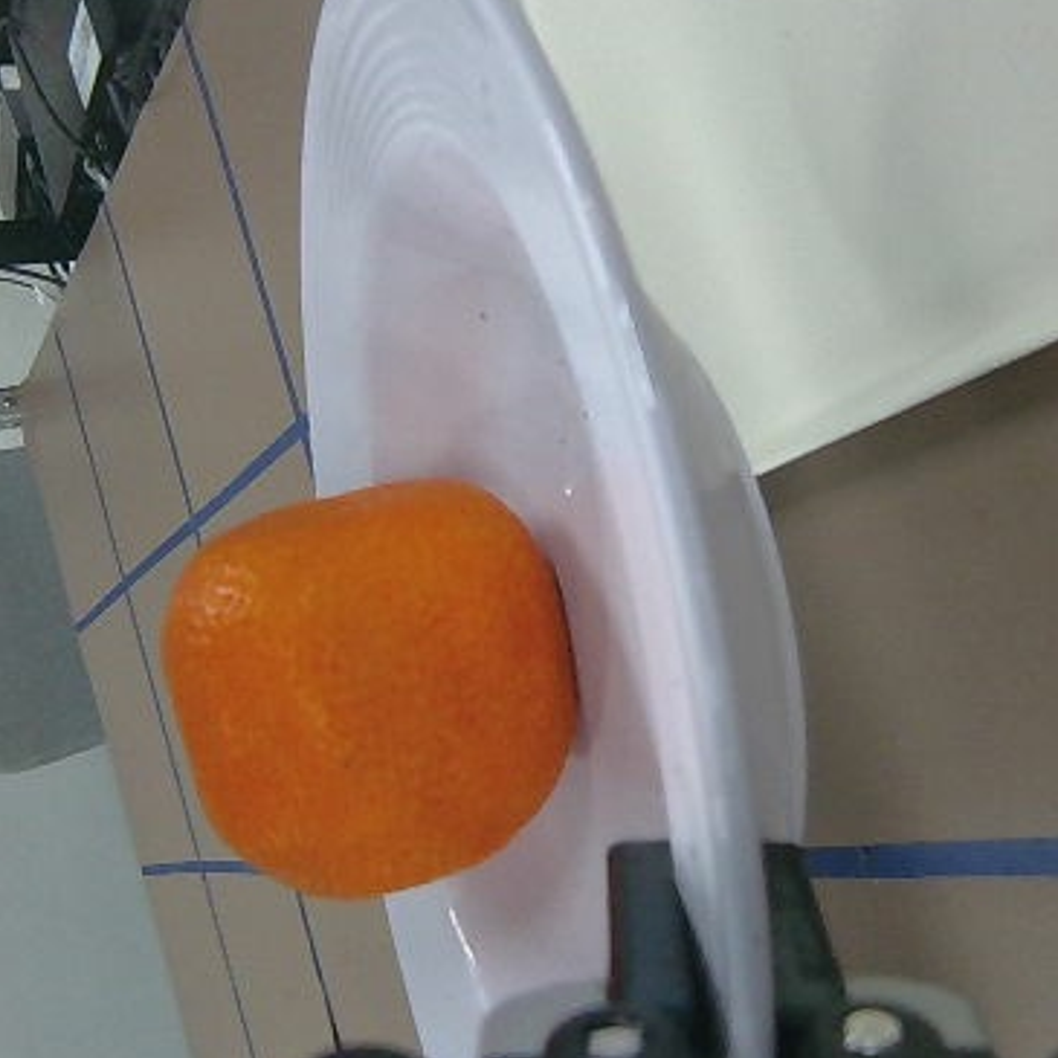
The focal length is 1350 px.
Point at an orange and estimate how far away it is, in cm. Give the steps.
Location: (363, 644)
Edges: (183, 734), (568, 647)
Size in the image = √((568 − 183)² + (734 − 647)²) = 395 px
Physical size ≈ 7.0 cm
Distance from the camera = focal length × physical size ÷ size in the image = 1350 × 7.0 ÷ 395 = 23.9 cm
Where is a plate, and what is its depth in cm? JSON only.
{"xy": [488, 343], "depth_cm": 24.8}
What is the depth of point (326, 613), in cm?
23.2
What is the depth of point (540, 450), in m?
0.241
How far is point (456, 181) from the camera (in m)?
0.231
